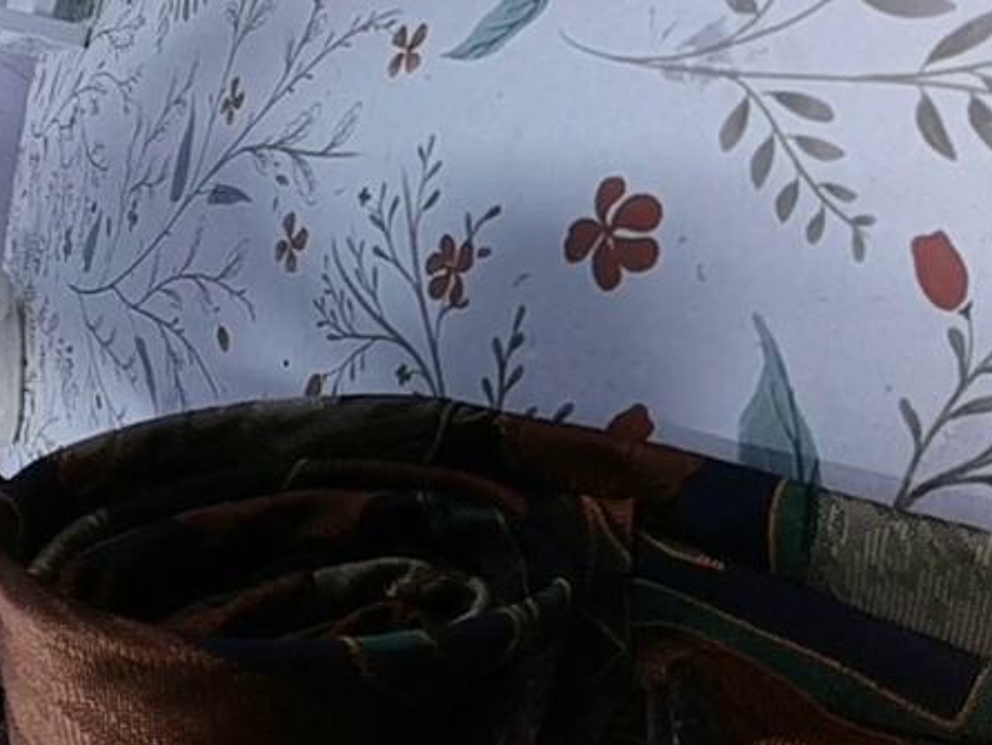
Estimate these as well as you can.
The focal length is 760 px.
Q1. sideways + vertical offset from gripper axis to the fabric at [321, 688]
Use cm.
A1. 2.4 left / 3.3 up

